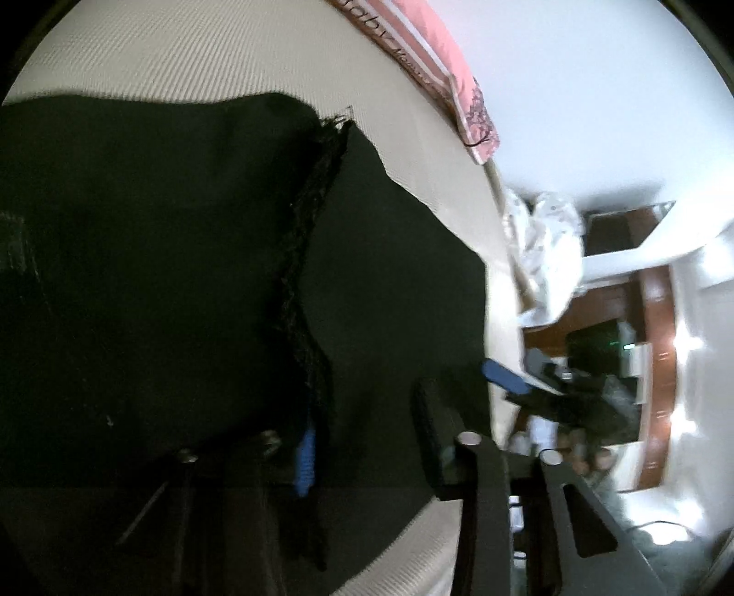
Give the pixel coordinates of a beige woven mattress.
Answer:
(183, 55)

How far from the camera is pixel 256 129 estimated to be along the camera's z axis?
0.092 meters

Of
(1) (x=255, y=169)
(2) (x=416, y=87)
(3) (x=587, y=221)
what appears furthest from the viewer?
(3) (x=587, y=221)

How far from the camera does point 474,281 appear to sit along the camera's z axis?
0.269 meters

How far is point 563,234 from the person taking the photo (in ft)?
3.410

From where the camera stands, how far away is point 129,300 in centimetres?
6.2

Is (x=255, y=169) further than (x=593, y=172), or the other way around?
(x=593, y=172)

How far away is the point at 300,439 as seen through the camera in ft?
0.269

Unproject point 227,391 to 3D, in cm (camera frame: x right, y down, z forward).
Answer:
(-4.6, 2.7, 8.2)

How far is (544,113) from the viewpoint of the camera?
1.751ft

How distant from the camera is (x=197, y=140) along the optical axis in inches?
2.91

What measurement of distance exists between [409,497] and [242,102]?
227mm

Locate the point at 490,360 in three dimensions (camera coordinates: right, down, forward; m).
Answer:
(0.109, 0.045, 0.235)

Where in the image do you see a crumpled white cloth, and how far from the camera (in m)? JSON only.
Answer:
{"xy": [546, 248], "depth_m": 0.940}

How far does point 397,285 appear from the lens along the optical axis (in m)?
0.168

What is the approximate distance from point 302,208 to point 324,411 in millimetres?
85

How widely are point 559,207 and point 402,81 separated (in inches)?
42.78

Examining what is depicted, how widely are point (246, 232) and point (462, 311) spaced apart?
0.192 m

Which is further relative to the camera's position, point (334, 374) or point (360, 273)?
point (360, 273)
